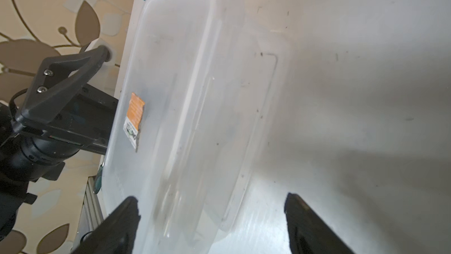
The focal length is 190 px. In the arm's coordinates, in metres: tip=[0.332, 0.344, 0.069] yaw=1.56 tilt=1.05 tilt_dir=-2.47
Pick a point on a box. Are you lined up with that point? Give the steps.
Box: pixel (183, 110)
Going straight down, the gripper lands at: (271, 194)
Error right in the image: about -0.002 m
Error up in the image: about 0.045 m
Image right, in the arm's axes = (cos(yaw), sin(yaw)) = (cos(1.56), sin(1.56)) = (0.011, 1.000)
Image up, in the arm's axes = (-sin(yaw), cos(yaw)) = (-1.000, 0.011)
Move = error right * image right + error up * image up = -0.002 * (0.011, 1.000) + 0.045 * (-1.000, 0.011) = (-0.045, -0.002) m
New position = tip + move = (0.332, 0.344) + (-0.045, -0.002) = (0.287, 0.342) m
Distance to move = sqrt((-0.045)^2 + (-0.002)^2) = 0.045 m
Lined up (within 0.02 m)? 0.045 >= 0.02, so no
